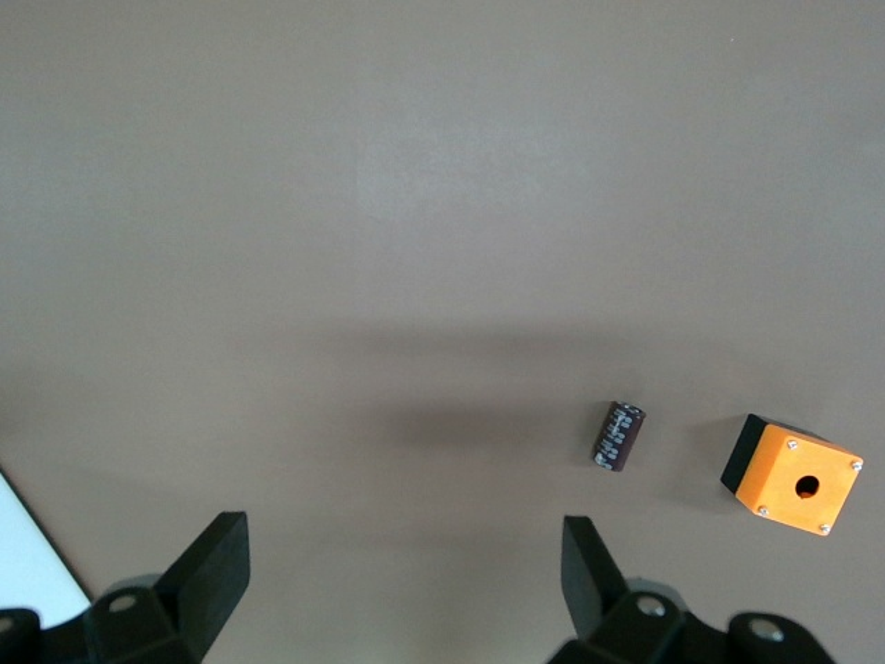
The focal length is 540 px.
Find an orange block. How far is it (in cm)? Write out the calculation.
Position in the image: (794, 477)
Endpoints: (770, 519), (808, 433)
Size in pixels = √((808 − 770)² + (519 − 433)²) = 94 px
Physical size ≈ 8.3 cm
Depth = focal length × physical size / size in pixels = 540 × 8.3 / 94 = 47.7 cm
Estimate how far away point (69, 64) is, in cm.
48.1
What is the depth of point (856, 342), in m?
0.500
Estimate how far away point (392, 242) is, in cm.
49.9
